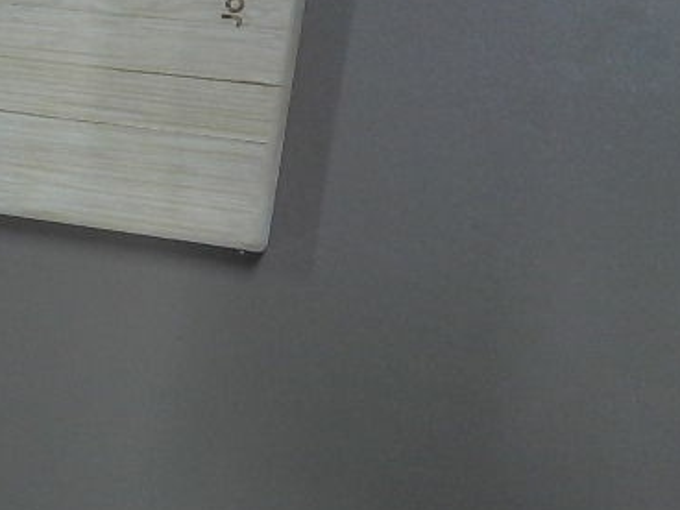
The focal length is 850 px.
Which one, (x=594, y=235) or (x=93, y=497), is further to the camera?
(x=93, y=497)

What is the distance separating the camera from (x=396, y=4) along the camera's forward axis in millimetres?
336

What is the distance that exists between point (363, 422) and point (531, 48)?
15.6 cm

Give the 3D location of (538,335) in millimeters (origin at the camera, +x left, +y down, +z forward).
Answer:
(-73, 30, 326)

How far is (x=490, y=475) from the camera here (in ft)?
1.07

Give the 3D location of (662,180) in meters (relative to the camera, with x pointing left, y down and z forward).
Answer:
(-0.116, -0.027, 0.321)

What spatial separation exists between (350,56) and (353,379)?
5.00 inches

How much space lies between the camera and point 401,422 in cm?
33.1

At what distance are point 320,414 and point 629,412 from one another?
11.2 centimetres

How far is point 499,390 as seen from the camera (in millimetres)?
327

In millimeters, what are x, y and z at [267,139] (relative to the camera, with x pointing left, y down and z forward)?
(28, -44, 325)

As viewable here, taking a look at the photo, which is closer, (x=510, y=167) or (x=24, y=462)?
(x=510, y=167)

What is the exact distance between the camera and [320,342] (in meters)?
0.34

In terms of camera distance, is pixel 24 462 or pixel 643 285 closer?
pixel 643 285

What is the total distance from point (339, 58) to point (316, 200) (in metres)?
0.06

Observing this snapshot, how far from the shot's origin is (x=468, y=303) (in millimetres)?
329

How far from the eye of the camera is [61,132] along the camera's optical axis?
0.34m

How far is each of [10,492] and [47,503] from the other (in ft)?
0.06

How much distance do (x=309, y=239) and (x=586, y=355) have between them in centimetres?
11.1

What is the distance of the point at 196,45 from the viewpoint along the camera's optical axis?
330 millimetres

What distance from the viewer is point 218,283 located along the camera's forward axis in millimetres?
342
